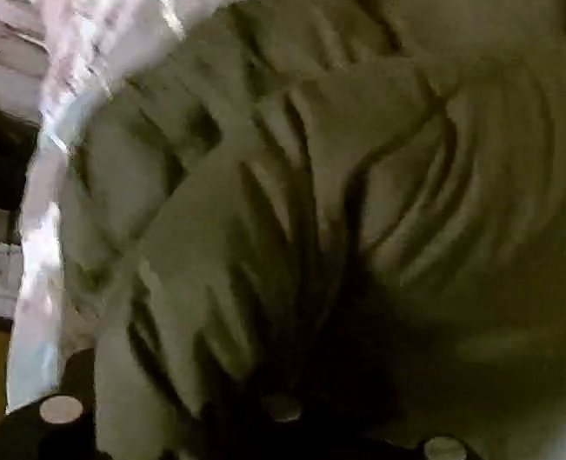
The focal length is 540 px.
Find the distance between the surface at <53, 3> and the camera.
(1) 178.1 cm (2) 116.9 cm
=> 2
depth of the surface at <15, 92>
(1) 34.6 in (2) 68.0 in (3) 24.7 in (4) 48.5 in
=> 2
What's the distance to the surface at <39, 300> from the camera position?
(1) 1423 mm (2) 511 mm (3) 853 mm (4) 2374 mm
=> 3
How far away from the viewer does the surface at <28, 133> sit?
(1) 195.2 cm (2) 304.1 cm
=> 1
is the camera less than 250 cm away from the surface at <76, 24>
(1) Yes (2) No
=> 1
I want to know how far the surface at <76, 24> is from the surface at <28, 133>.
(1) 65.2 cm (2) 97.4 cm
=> 2
